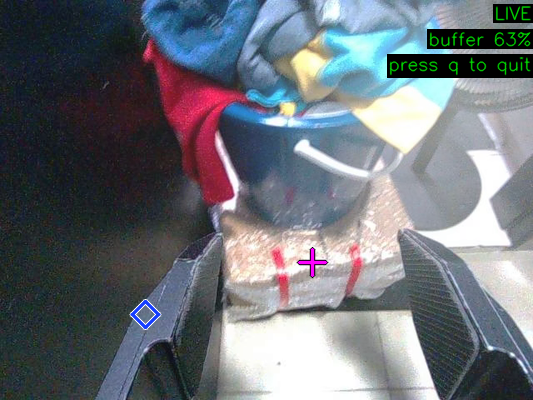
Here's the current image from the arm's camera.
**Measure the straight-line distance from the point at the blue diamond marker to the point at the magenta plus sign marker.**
49.3 centimeters

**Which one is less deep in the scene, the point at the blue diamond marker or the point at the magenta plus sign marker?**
The point at the blue diamond marker

